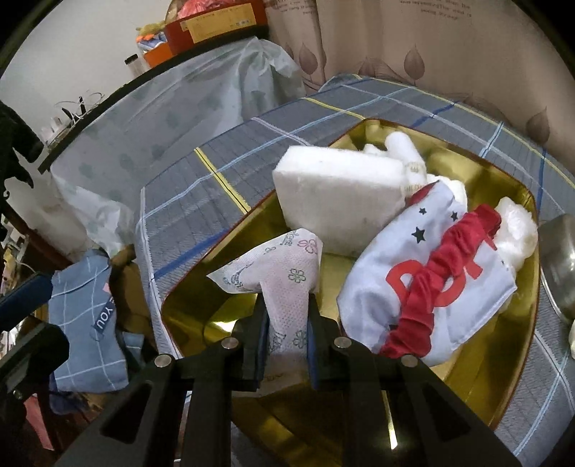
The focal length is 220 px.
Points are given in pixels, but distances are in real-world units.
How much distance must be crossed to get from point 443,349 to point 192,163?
340mm

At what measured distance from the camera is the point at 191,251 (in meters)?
0.184

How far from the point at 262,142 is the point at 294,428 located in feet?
0.991

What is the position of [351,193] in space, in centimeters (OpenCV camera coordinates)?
(3.4, -2.6, 11.0)

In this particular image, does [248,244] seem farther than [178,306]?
Yes

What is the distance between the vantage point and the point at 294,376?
0.301ft

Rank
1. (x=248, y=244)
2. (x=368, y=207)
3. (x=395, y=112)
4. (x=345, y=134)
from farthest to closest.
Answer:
(x=395, y=112) → (x=345, y=134) → (x=248, y=244) → (x=368, y=207)

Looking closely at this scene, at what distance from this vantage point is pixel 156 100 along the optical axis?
0.491 meters

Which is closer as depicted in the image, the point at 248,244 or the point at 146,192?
the point at 248,244

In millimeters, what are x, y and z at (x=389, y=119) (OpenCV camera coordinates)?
(147, -178, 257)

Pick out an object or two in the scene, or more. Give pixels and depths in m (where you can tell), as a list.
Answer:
- white floral-print tissue pack [284,277]: 0.109 m
- white foam block [334,190]: 0.112 m
- blue checked cloth [86,323]
- metal bowl [561,266]
- gold-lined tin box [518,194]
- red scrunchie [442,280]: 0.093 m

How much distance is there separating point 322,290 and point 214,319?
0.076 meters

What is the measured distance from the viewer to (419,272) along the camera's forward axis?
3.88 inches

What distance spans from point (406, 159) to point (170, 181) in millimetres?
286

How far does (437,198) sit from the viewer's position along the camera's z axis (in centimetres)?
10.4

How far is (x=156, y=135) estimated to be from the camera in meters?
0.563

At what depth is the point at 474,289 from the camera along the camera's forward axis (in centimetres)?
8.7

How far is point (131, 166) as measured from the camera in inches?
22.47
